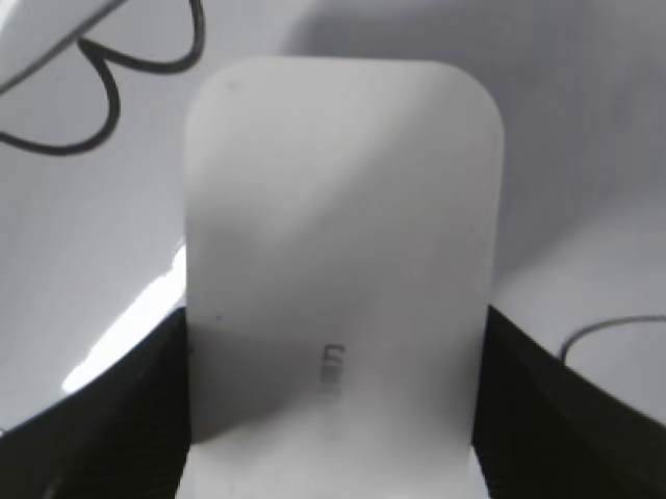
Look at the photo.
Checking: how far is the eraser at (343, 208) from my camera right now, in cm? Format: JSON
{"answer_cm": 9.9}

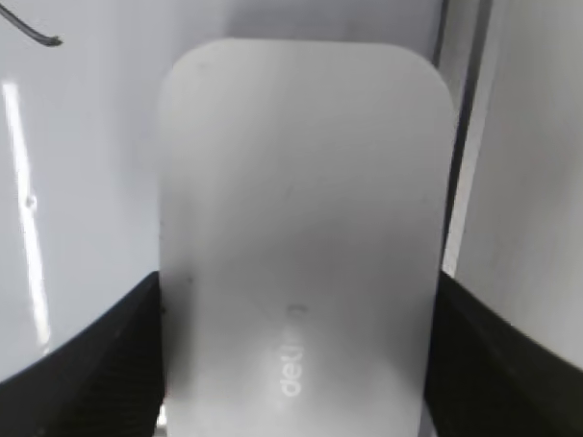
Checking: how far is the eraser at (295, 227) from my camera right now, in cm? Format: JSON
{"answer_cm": 10.4}

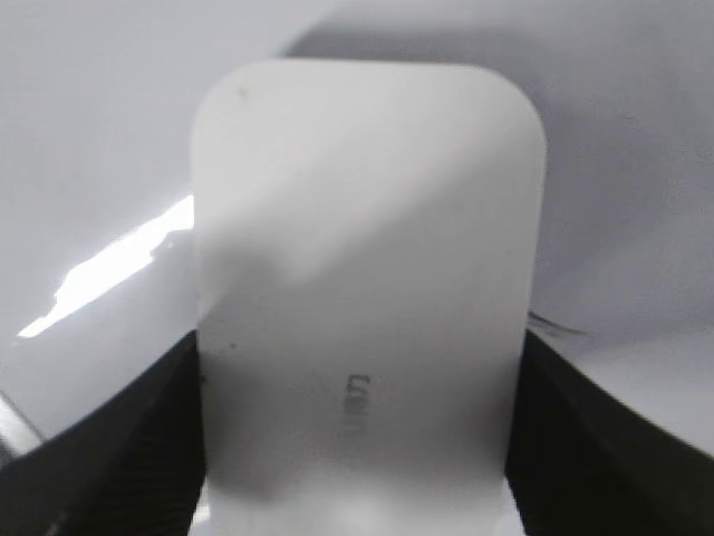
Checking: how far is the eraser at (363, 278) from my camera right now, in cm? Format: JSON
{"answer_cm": 10.2}

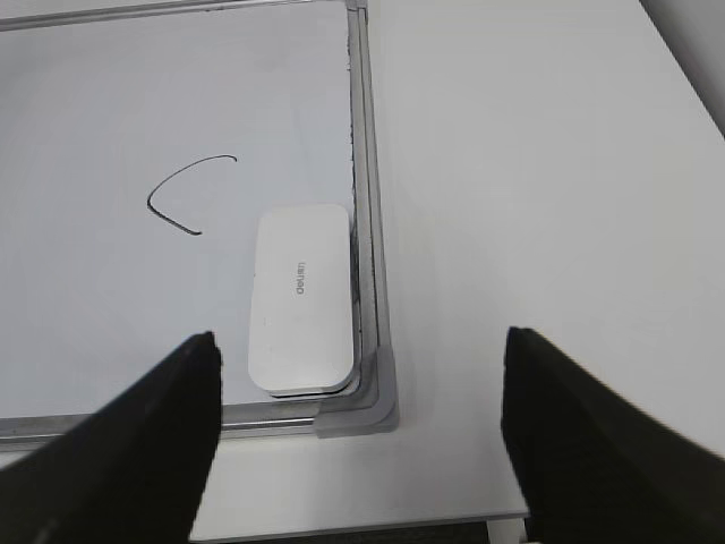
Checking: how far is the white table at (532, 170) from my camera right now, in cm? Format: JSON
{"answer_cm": 42.4}

